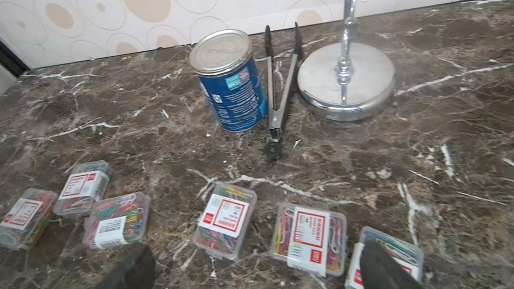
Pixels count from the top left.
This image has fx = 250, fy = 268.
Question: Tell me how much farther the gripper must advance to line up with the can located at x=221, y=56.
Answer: 0.250 metres.

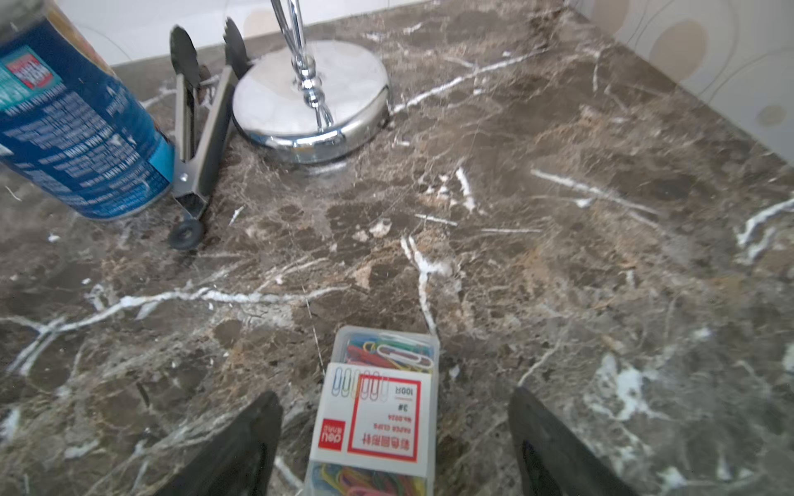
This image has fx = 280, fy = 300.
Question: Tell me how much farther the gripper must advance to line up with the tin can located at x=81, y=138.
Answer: 0.114 metres.

